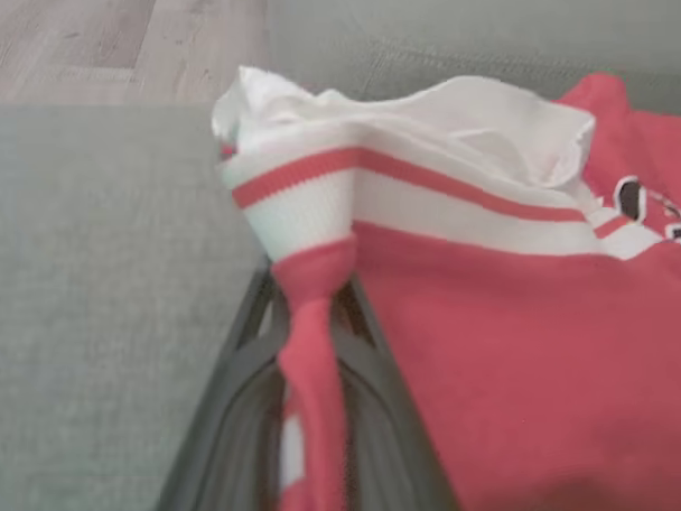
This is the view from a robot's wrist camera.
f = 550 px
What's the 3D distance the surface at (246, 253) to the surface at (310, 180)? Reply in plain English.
The vector from the surface at (246, 253) to the surface at (310, 180) has a length of 4.0in.
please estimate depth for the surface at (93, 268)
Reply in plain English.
The surface at (93, 268) appears at a camera distance of 6.7in.
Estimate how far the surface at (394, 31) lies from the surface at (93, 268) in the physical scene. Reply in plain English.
In the real scene, the surface at (93, 268) and the surface at (394, 31) are separated by 14.8in, point to point.
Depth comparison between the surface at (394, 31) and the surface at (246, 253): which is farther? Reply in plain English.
Ranking the surface at (394, 31) and the surface at (246, 253) by depth, the farther comes out as the surface at (394, 31).
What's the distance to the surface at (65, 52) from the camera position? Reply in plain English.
The distance between the camera and the surface at (65, 52) comes out to 40.7in.
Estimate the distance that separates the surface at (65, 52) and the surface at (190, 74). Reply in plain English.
The straight-line distance between the surface at (65, 52) and the surface at (190, 74) is 10.3in.
